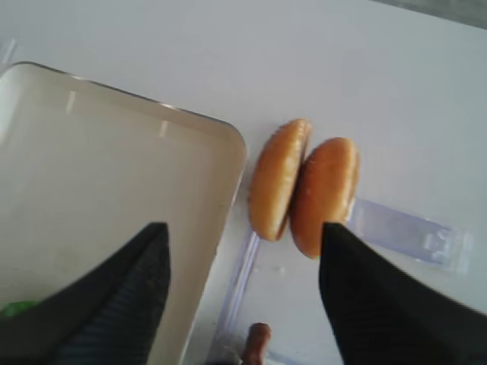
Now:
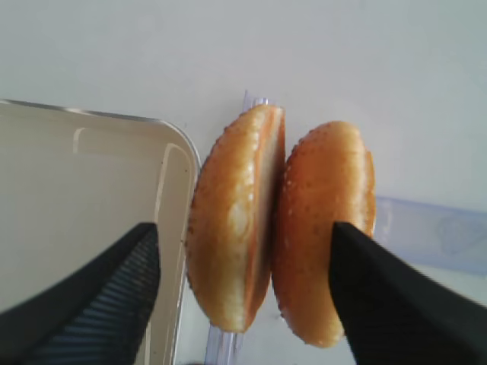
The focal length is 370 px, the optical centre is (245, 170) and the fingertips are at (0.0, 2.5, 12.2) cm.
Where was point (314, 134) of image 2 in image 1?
[326, 143]
